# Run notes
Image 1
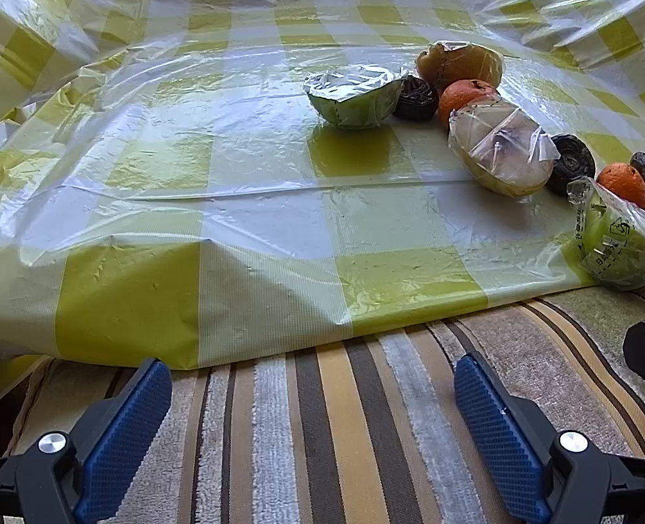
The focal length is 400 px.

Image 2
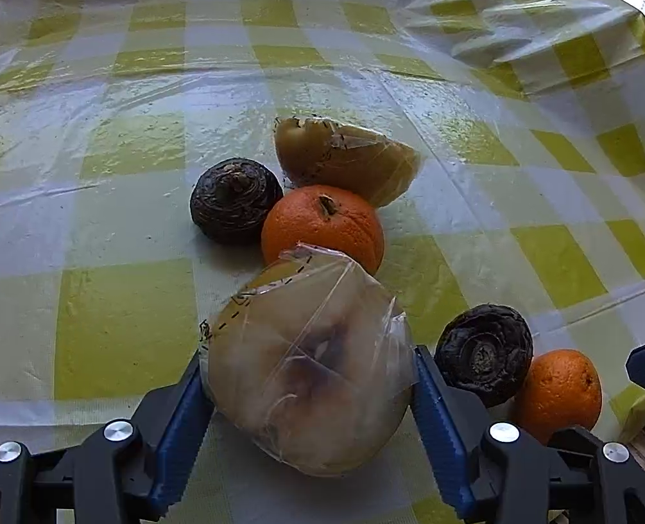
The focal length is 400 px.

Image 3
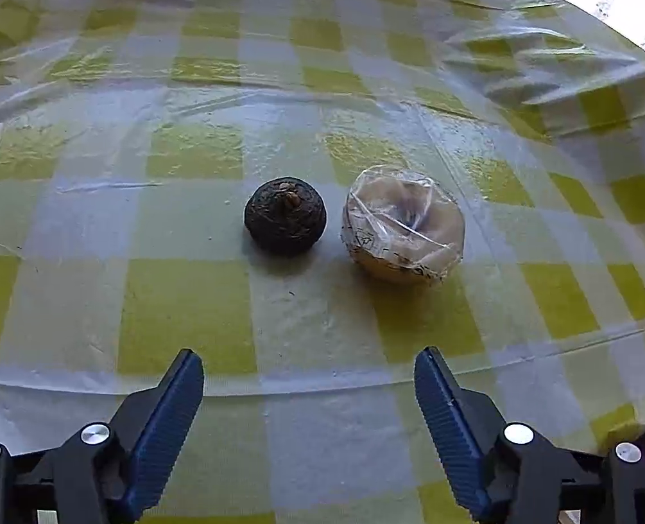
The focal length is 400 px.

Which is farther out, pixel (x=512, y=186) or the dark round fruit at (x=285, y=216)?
Pixel (x=512, y=186).
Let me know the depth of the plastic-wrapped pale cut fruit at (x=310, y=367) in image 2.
10.5 centimeters.
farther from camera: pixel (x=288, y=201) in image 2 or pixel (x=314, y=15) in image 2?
Pixel (x=314, y=15) in image 2.
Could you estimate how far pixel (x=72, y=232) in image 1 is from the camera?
14.8 centimeters.
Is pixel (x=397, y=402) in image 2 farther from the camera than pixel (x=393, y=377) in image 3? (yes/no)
No.
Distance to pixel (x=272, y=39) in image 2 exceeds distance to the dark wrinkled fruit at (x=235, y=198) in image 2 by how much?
16.0 centimeters.
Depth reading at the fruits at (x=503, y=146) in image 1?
18.8 centimeters.
